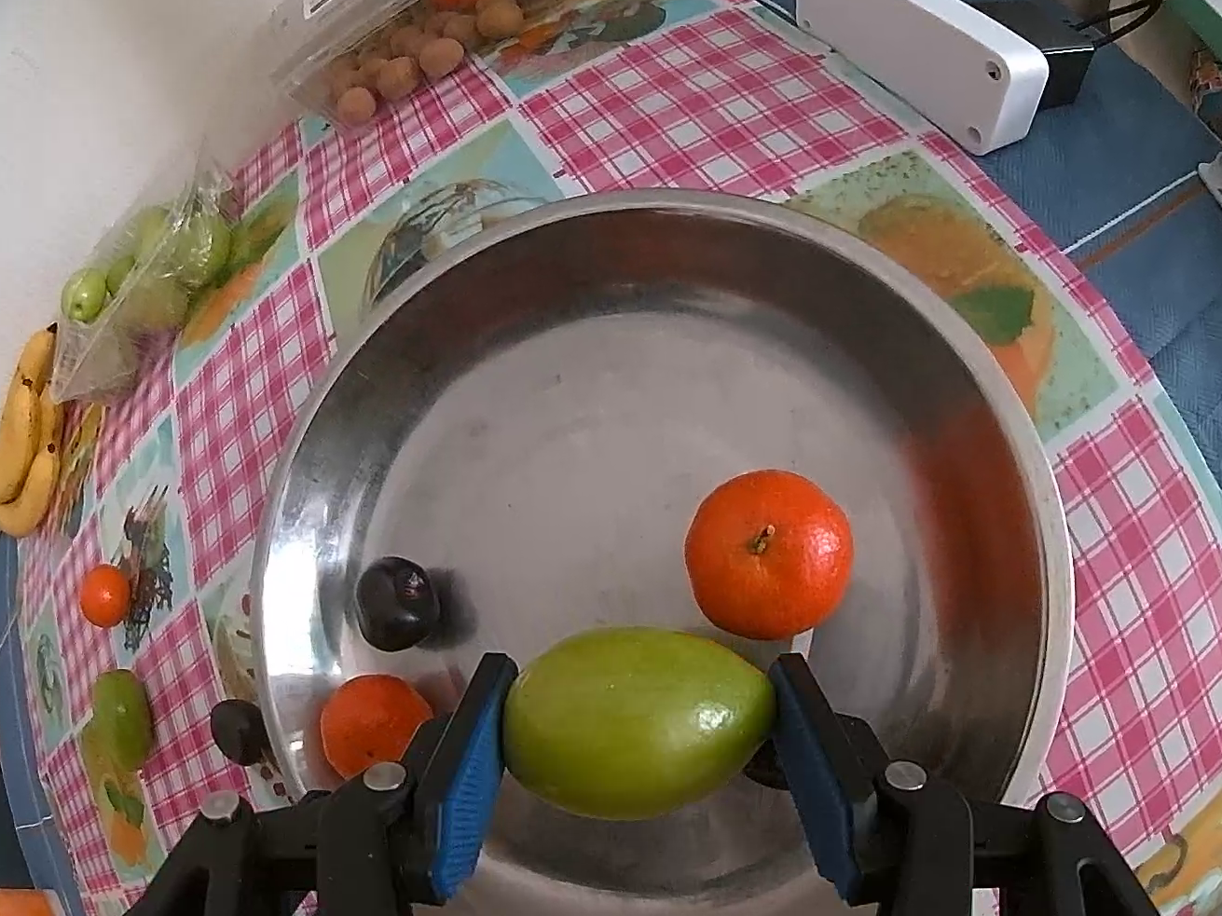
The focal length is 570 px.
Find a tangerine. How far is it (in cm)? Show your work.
Pixel: (767, 550)
Opposite edges: (684, 554), (852, 554)
Size in the image = 852 - 684 = 168 px
Physical size: about 3.8 cm
Depth = focal length * physical size / size in the image = 570 * 3.8 / 168 = 12.9 cm
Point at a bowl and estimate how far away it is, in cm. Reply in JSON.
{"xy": [528, 420], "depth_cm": 17.8}
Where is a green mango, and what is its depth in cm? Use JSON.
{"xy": [627, 723], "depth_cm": 9.5}
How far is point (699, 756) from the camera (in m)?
0.10
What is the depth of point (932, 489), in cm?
13.5
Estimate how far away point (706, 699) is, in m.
0.10
